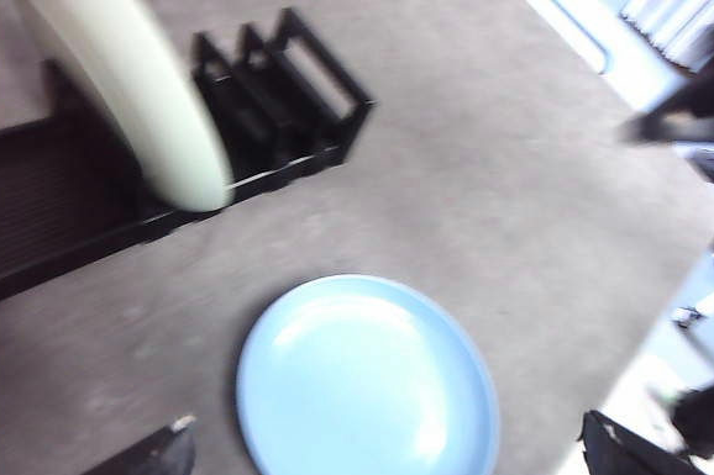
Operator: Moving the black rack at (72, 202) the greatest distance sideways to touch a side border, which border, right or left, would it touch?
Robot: right
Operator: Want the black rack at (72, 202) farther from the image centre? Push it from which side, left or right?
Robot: right
